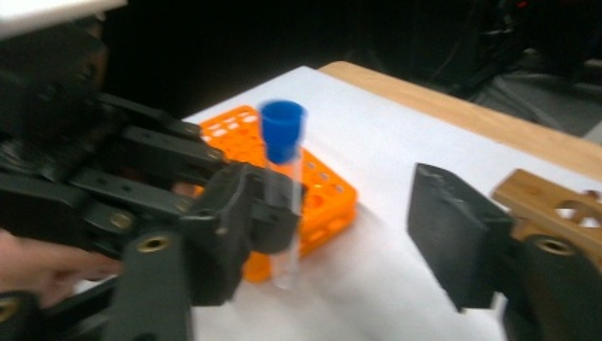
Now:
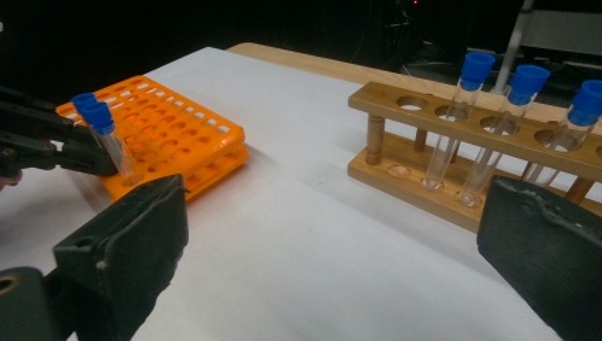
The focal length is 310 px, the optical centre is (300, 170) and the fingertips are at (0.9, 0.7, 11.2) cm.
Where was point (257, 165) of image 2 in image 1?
[363, 225]
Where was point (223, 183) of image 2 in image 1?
[329, 244]
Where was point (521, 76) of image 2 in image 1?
out of view
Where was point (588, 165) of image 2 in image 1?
out of view
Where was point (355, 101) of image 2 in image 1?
[500, 196]
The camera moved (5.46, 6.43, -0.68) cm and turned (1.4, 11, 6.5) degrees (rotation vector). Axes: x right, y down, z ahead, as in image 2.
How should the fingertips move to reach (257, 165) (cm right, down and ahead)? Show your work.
Same point in image 1: (363, 225)
Lens distortion: small
Without the rotation = (363, 225) rotated by (-1.4, -11, -6.5) degrees = (309, 228)
Shift in y = 228 − 165 = 63 px
Pixels from centre = 228 − 170 = 58 px
Depth = (focal length × move down − pixels from centre × move ahead) / shift = (310 × 6.43 − 58 × (-0.68)) / 63 = (1993.3 − (-39.44)) / 63 = 2032.74 / 63 = 32.3 cm
Right of the camera = (x − centre x) × depth / focal length = (257 − 300) × 32.3 / 310 = -4.5 cm
Down from the camera = (y − centre y) × depth / focal length = (165 − 170) × 32.3 / 310 = -0.5 cm
Offset = (right, down, depth) − fingertips = (-4.5, -0.5, 32.3) − (0.9, 0.7, 11.2) = (-5.4, -1.2, 21.1) cm
Between the fingers? no
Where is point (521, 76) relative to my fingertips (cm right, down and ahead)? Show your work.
Same point in image 1: out of view, so can't triangulate
Depth by eye ≈ 17.3 cm
Right of the camera ≈ 12.5 cm
Down from the camera ≈ -5.3 cm
Offset = (right, down, depth) − fingertips = (12.5, -5.3, 17.3) − (0.9, 0.7, 11.2) = (11.6, -6.0, 6.1) cm
Between the fingers? no
